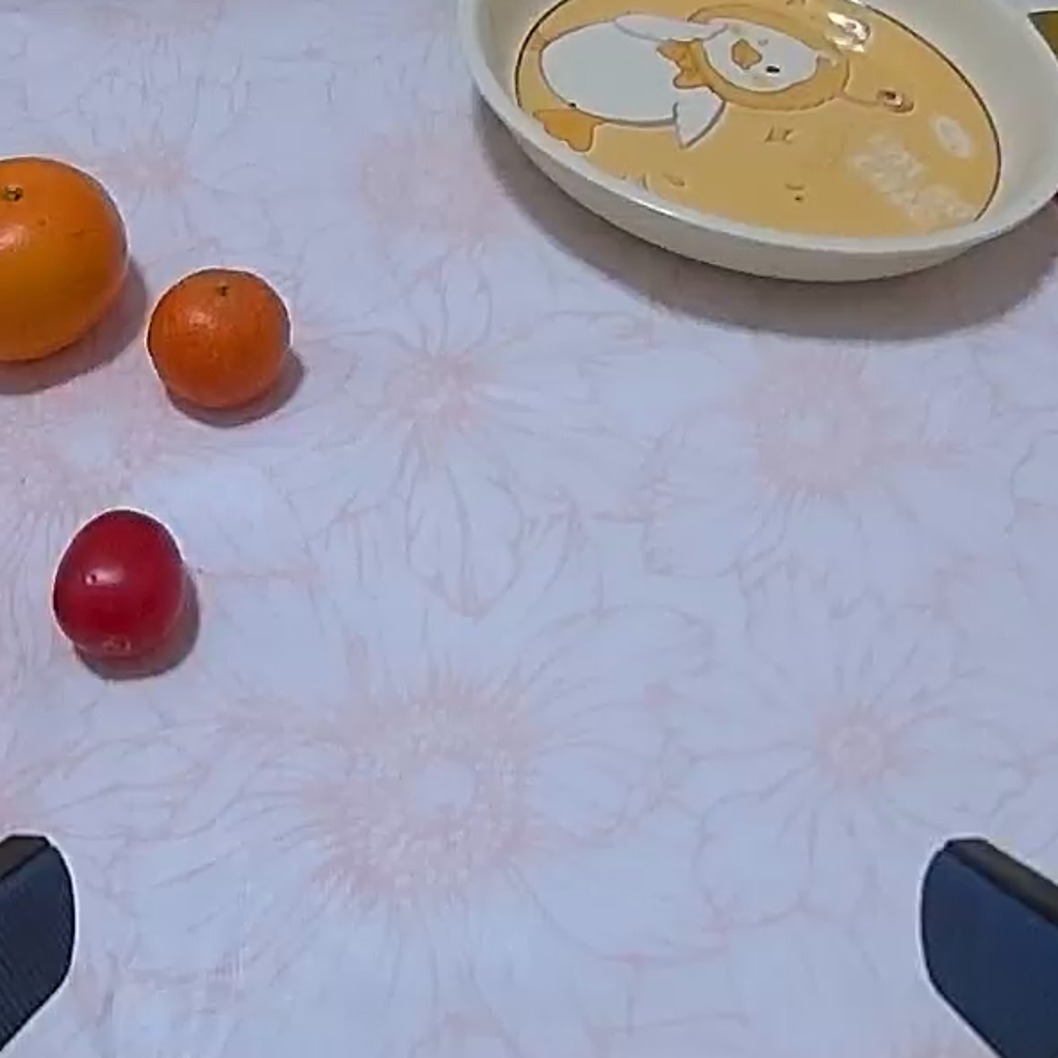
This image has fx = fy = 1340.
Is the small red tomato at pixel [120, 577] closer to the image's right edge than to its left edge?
No.
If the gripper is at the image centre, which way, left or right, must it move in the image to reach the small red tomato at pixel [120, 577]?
Left.
